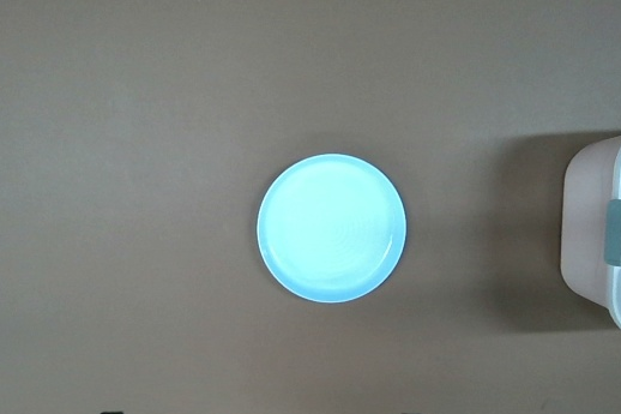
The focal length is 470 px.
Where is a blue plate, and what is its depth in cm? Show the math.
Position in the image: (331, 228)
Endpoints: (332, 154), (332, 303)
Size in the image = 303 - 154 = 149 px
Actual size ≈ 18.6 cm
Distance = focal length * actual size / size in the image = 470 * 18.6 / 149 = 58.7 cm
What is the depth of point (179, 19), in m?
0.560
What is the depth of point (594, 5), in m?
0.553
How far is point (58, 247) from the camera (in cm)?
60.5
